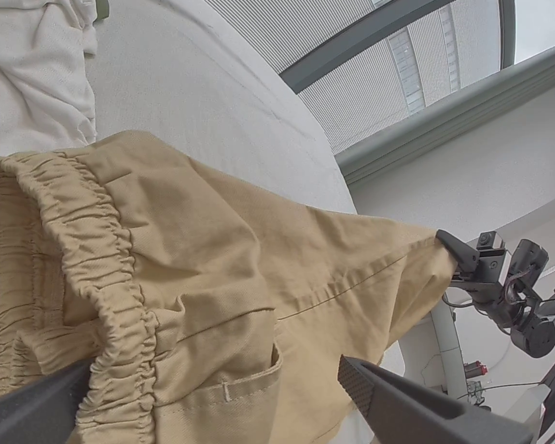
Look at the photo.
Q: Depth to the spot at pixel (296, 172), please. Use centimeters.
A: 55.8
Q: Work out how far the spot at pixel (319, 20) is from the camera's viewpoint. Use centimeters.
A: 115.7
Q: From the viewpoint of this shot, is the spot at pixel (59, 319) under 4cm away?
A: no
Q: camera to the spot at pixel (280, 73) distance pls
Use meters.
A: 1.394
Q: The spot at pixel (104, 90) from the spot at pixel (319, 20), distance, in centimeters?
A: 142.4
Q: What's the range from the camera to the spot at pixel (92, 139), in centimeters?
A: 14.5
